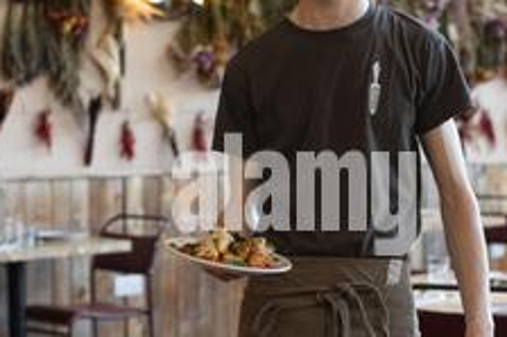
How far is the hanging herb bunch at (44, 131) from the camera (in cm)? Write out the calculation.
Edge pixels: (46, 108), (46, 148)
True size: about 21.4 cm
Size in the image = 148 - 108 = 40 px
Focal length: about 1410 px
Depth = focal length * true size / size in the image = 1410 * 21.4 / 40 = 754.3 cm
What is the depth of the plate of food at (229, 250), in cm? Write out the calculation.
Edge pixels: (168, 247), (288, 258)
True size: about 21.1 cm
Size in the image = sqrt((288 - 168)^2 + (258 - 247)^2) = 121 px
Depth = focal length * true size / size in the image = 1410 * 21.1 / 121 = 245.9 cm
